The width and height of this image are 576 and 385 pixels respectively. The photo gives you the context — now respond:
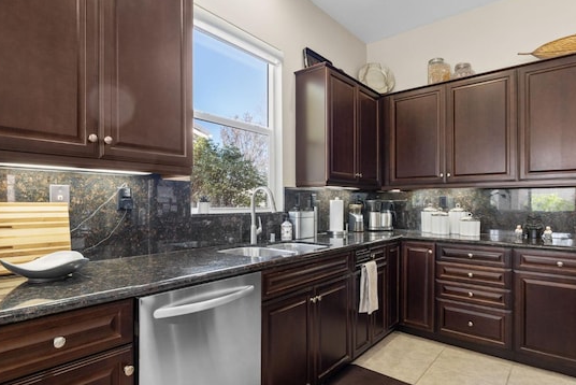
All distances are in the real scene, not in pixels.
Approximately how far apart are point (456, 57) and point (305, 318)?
10.6 feet

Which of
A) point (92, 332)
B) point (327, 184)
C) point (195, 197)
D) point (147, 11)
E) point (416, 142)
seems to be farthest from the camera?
point (416, 142)

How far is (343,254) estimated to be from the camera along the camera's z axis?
243cm

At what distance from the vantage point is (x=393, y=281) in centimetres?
315

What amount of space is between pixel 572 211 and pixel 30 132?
153 inches

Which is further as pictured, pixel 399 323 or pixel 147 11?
pixel 399 323

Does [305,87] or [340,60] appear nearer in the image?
[305,87]

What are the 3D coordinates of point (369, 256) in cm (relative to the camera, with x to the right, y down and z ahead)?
(66, 53, 275)

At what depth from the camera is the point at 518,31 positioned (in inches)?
131

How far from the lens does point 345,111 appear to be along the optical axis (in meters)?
3.16

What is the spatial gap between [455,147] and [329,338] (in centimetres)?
224

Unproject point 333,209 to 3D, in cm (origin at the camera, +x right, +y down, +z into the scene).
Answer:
(44, 17, 328)

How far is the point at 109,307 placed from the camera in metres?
1.15

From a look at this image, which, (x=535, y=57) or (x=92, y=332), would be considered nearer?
(x=92, y=332)

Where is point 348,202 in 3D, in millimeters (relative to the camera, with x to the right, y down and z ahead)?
(675, 118, 3756)

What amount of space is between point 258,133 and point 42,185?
1684 millimetres

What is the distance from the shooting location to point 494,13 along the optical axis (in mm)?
3463

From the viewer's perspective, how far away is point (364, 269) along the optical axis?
263 cm

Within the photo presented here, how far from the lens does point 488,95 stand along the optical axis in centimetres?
315

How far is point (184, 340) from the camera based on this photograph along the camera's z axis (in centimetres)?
136

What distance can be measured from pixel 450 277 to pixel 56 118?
10.1 ft

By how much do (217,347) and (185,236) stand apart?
84 centimetres

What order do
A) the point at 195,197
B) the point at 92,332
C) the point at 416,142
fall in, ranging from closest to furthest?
the point at 92,332 → the point at 195,197 → the point at 416,142
